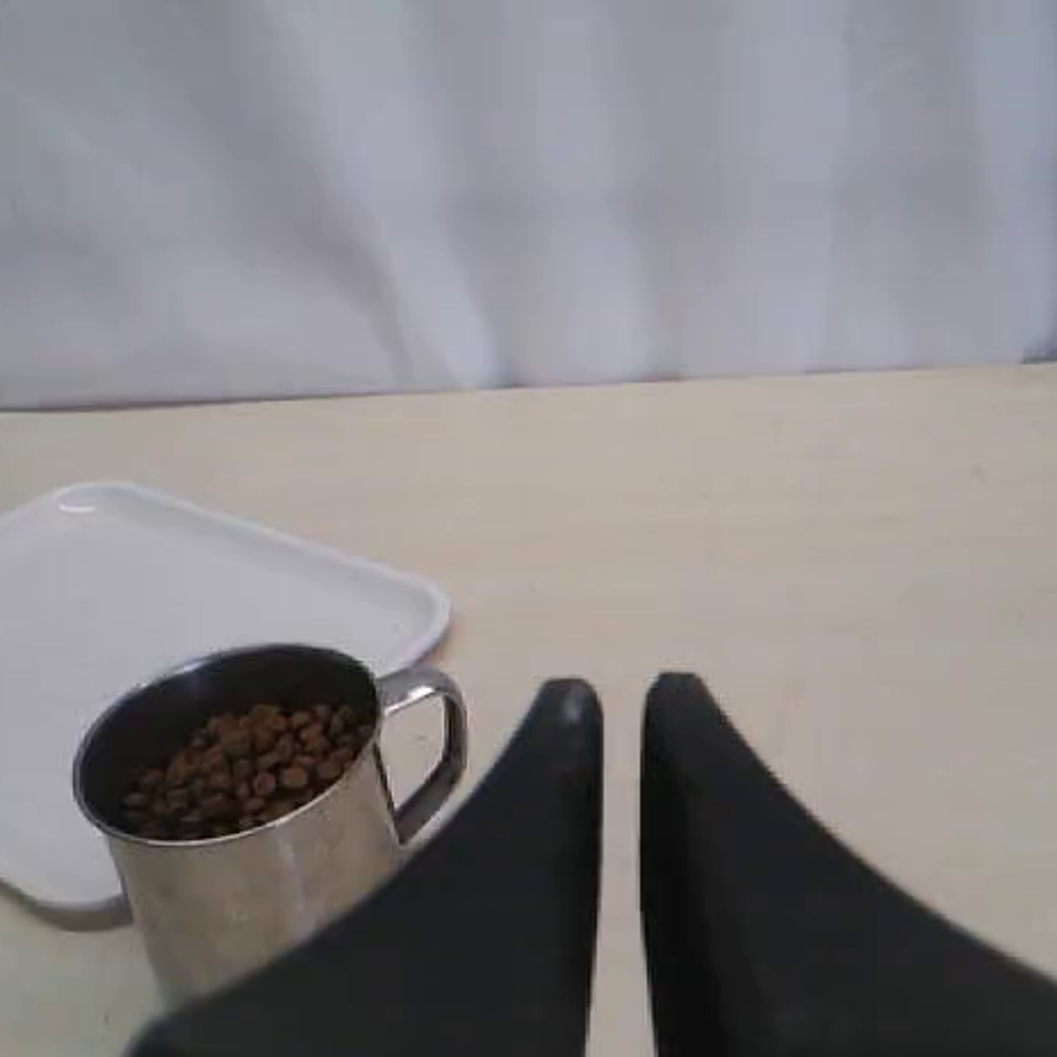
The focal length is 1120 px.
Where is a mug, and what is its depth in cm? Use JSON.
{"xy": [217, 905], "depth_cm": 30.4}
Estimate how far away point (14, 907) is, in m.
0.370
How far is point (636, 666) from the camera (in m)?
0.463
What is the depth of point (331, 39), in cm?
61.3
